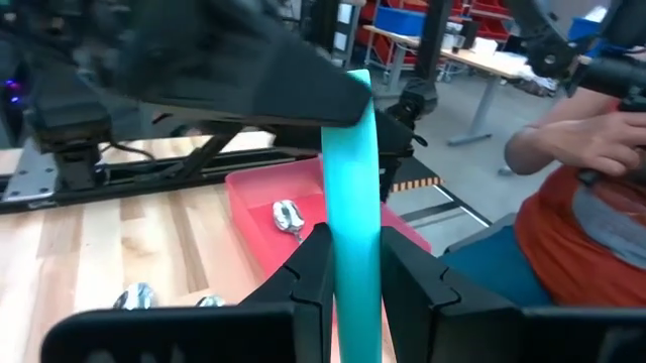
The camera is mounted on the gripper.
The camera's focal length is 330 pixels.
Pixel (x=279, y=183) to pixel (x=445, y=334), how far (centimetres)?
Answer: 49.2 centimetres.
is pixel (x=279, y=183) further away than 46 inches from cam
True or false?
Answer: False.
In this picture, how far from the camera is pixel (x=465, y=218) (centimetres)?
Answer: 216.6 centimetres.
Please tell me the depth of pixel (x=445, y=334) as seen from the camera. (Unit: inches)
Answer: 2.2 inches.
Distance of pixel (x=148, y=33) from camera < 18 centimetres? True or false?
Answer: True.
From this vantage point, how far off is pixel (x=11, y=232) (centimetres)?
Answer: 40.7 centimetres.
